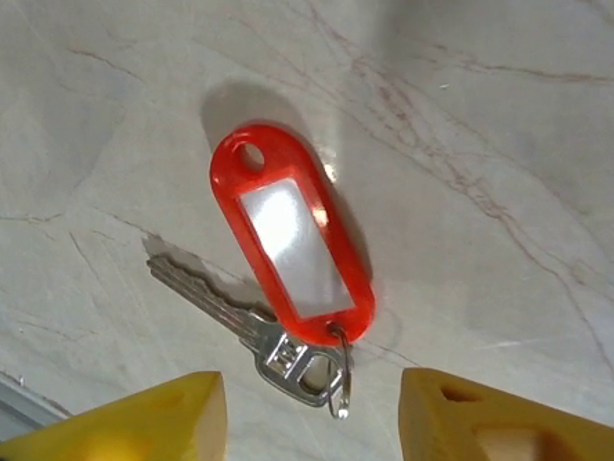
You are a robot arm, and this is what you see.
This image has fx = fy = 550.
- distance camera the spot at (86, 42)
No need to be exact.
- ~0.11 m
- what depth is the spot at (307, 198) at
No need to be exact.
- ~0.10 m
- Depth estimate for the spot at (357, 38), please. No need to be exact.
- ~0.09 m
- Which is farther from the spot the photo was taken from, the spot at (540, 4) or the spot at (317, 128)?
- the spot at (317, 128)
- How far is the spot at (86, 42) away from the spot at (101, 209)? No need to be exact.
- ~0.04 m
- Find which of the spot at (101, 209) and the spot at (556, 400) lies farther from the camera.
- the spot at (101, 209)
